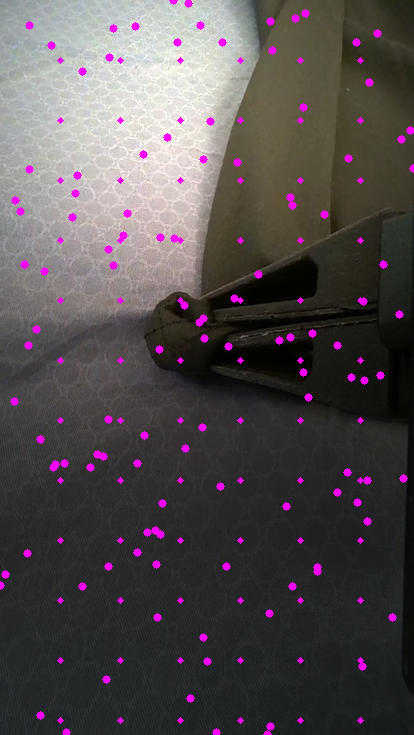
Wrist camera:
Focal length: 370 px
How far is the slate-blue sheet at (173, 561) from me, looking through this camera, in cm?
9.3 centimetres

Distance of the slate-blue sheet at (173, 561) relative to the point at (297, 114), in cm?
17.8 centimetres

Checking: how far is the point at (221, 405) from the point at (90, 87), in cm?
14.9 centimetres

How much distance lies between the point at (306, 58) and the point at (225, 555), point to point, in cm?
20.9 centimetres

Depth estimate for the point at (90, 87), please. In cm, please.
15.8 centimetres

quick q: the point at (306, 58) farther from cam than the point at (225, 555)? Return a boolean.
True

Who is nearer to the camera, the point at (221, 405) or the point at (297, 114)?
The point at (221, 405)

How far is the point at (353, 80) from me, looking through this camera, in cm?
18.8 centimetres

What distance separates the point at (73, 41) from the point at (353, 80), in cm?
13.5 centimetres

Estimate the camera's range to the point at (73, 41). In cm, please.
16.7 centimetres

